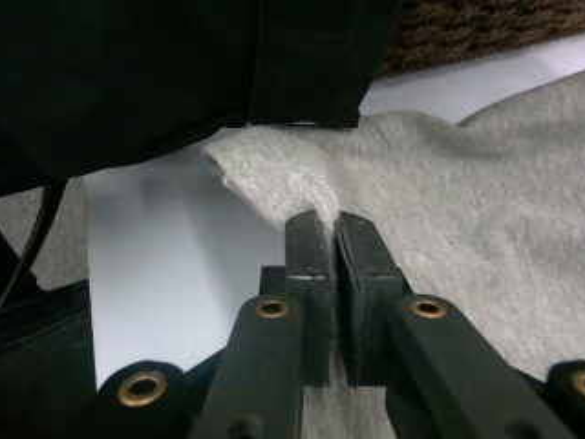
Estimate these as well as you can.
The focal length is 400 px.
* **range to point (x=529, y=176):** 19 centimetres
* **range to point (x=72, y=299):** 35 centimetres
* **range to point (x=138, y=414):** 5 centimetres
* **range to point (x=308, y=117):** 17 centimetres
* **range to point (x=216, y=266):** 18 centimetres
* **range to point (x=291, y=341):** 6 centimetres
